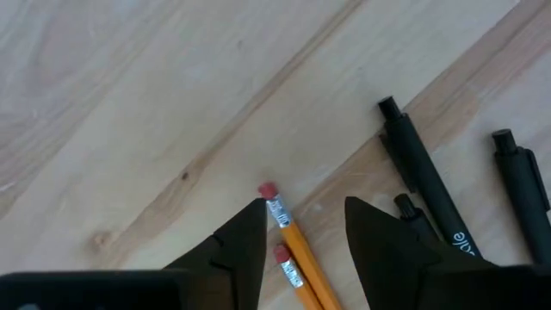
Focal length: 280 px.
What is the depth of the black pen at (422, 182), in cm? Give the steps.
True size ≈ 1.2 cm
Opposite edges: (410, 189), (437, 174)
Size in the image = sqrt((437 - 410)^2 + (189 - 174)^2) = 31 px
Distance = focal length * true size / size in the image = 280 * 1.2 / 31 = 10.8 cm
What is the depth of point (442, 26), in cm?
11.2
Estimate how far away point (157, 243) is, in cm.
13.6
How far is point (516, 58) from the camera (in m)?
0.114
